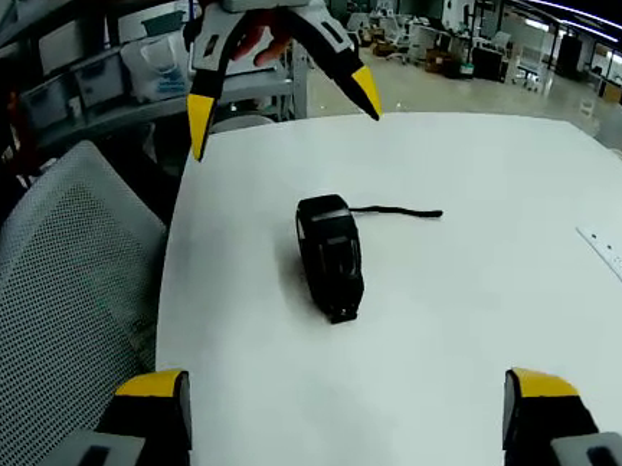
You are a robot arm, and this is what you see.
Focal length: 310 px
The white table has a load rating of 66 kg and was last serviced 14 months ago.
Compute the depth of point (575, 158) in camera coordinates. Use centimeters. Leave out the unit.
51.9
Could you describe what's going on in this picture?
A small black object with a strap lies on a white table, with a gripper's yellow-tipped jaws at the bottom edge and another yellow-tipped gripper reaching in at the top. A grey mesh chair sits to the left, next to shelves holding bins. Behind the table is a large room with office chairs, boxes and ceiling lights.
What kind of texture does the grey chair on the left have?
A fine mesh weave
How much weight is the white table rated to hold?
The white table is rated to hold 66 kg.
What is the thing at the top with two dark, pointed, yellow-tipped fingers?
It is a robotic-style gripper.
